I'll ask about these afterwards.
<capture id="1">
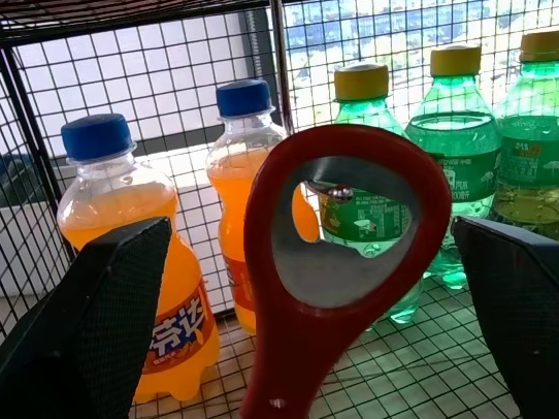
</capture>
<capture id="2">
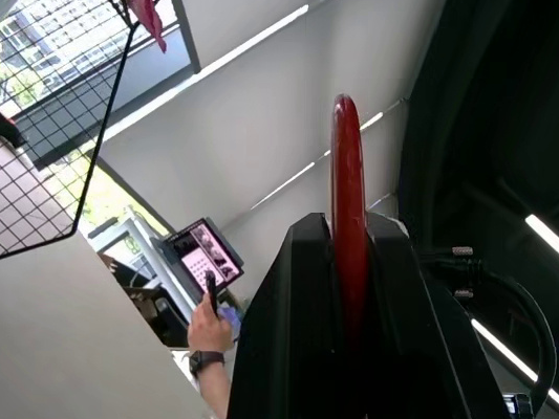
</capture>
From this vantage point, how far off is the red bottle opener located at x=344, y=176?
approximately 7.8cm
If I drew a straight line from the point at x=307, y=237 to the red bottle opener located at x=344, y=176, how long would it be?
approximately 1.4cm
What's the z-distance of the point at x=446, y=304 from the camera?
approximately 6.6cm
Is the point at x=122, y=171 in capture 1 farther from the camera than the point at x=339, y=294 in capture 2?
yes
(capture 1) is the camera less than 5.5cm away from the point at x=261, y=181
no
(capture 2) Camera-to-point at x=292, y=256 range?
approximately 7.2cm
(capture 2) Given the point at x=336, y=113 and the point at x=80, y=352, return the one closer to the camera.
the point at x=336, y=113
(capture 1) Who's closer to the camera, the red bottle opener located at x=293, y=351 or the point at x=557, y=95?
the red bottle opener located at x=293, y=351
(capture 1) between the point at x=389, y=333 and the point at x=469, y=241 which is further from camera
the point at x=389, y=333
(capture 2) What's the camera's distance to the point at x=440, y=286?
approximately 6.9cm
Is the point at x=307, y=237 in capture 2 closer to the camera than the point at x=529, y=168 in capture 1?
yes
